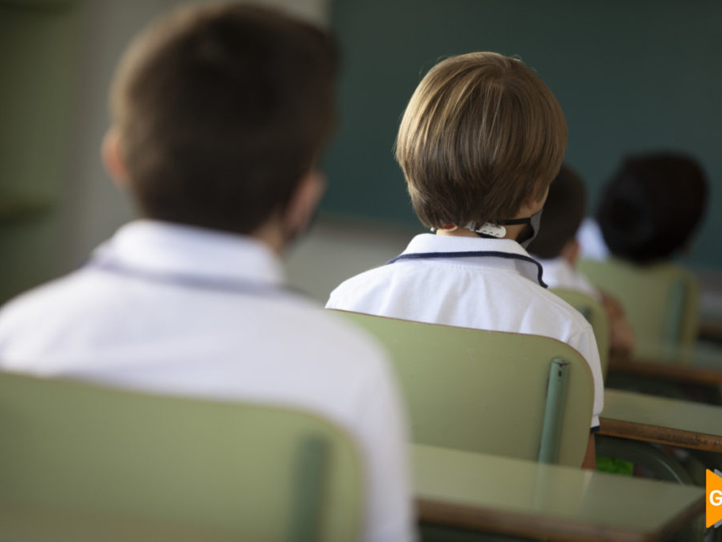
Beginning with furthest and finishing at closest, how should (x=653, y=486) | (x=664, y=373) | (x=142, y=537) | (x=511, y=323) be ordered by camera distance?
(x=664, y=373), (x=511, y=323), (x=653, y=486), (x=142, y=537)

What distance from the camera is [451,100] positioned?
342 cm

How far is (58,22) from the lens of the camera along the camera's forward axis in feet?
30.5

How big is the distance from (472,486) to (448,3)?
324 inches

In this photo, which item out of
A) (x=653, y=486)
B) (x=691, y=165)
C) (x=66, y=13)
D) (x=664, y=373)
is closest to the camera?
(x=653, y=486)

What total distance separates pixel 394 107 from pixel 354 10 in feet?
1.83

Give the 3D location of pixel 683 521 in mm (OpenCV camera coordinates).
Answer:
(350, 271, 2131)

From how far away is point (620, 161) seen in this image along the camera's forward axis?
10.1 meters

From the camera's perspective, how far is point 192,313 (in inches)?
64.1

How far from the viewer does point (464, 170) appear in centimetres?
340

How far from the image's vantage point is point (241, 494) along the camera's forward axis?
1574 mm

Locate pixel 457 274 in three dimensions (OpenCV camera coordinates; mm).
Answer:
(156, 5, 3183)

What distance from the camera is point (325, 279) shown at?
11.2 m

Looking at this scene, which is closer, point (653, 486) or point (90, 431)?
point (90, 431)

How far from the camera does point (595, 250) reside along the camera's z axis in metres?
8.27

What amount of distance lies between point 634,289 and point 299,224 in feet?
17.8

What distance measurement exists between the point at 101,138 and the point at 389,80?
1.56 metres

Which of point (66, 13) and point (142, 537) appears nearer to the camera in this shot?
point (142, 537)

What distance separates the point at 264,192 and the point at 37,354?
9.6 inches

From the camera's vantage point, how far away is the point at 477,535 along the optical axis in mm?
2716

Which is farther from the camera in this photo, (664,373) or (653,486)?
(664,373)

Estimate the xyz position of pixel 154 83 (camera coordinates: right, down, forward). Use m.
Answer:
(-0.18, -0.16, 1.71)

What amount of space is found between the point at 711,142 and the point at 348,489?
8492mm
